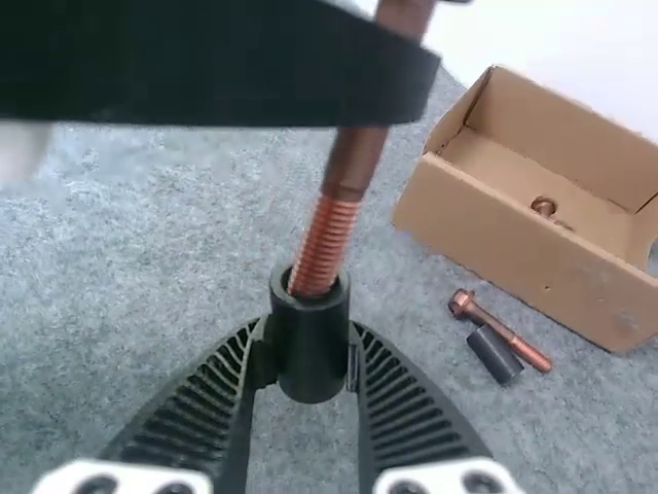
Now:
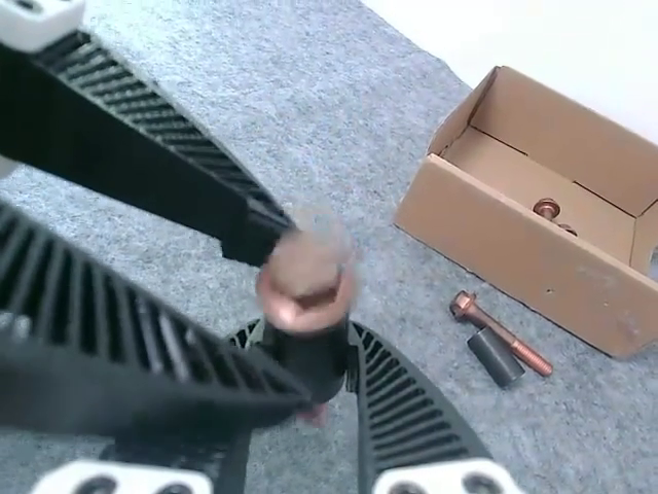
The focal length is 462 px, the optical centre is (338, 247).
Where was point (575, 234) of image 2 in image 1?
[572, 230]
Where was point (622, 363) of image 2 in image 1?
[621, 359]
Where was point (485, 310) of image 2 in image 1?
[484, 307]
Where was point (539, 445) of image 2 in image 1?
[539, 441]
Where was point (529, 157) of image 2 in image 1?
[526, 157]
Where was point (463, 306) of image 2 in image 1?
[461, 303]
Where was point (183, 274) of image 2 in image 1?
[181, 275]
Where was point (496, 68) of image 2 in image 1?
[490, 69]
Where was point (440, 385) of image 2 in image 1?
[439, 383]
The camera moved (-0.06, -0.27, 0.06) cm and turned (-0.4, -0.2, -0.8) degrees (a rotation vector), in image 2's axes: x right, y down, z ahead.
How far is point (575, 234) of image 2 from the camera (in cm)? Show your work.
Match in image 1: (572, 230)
Lens distortion: small
Without the rotation = (572, 230) rotated by (0.4, 0.2, 0.8) degrees = (574, 230)
Parallax in y = 230 - 234 = -4 px, too small to triangulate
Depth by eye ≈ 37.5 cm
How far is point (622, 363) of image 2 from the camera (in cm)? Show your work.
Match in image 1: (621, 359)
Lens distortion: small
Without the rotation = (621, 359) rotated by (0.4, 0.2, 0.8) degrees = (621, 360)
Parallax in y = 360 - 363 = -3 px, too small to triangulate
Depth by eye ≈ 32.5 cm
